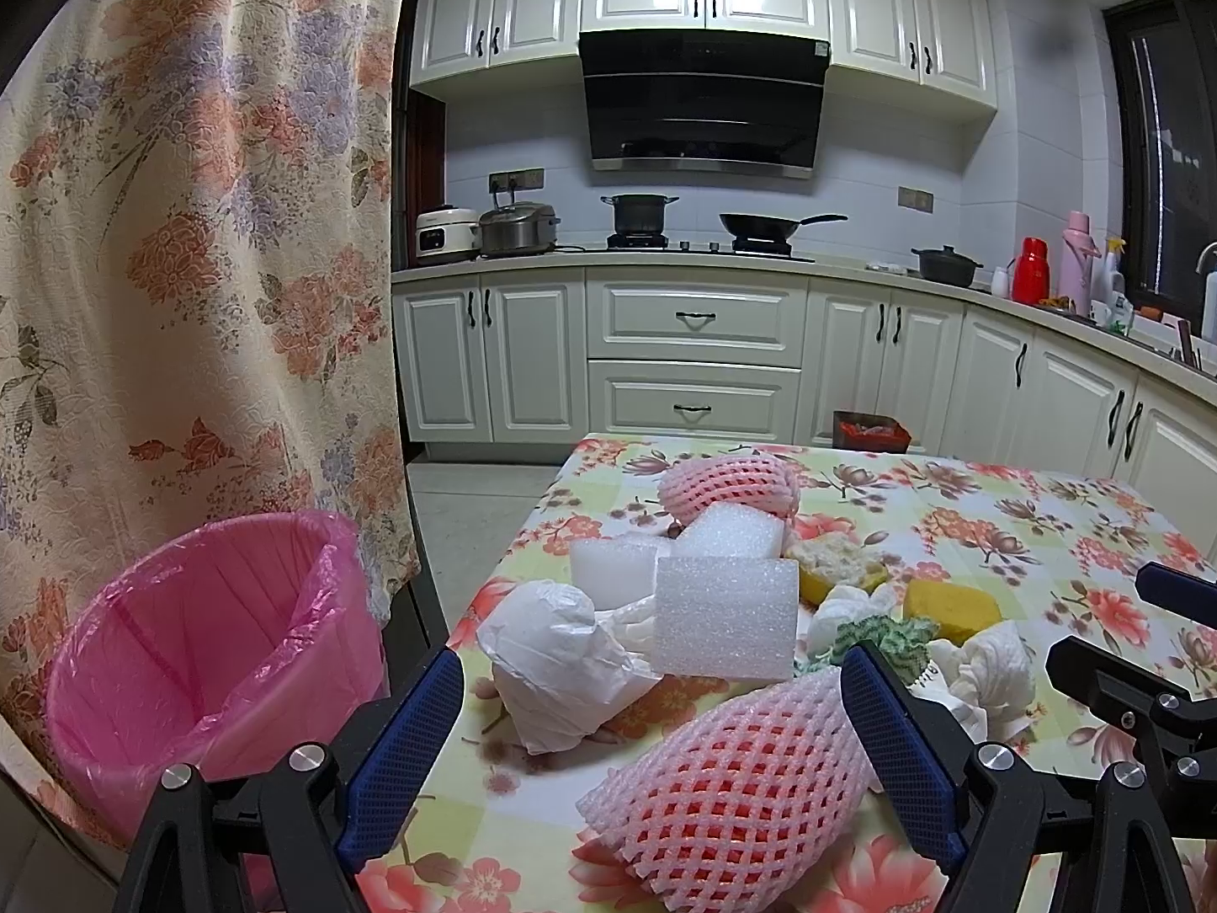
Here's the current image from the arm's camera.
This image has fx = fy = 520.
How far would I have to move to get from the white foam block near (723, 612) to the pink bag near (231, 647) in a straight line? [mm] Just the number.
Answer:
382
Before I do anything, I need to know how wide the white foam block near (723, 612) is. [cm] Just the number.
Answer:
5.9
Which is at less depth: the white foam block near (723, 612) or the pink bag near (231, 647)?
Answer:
white foam block
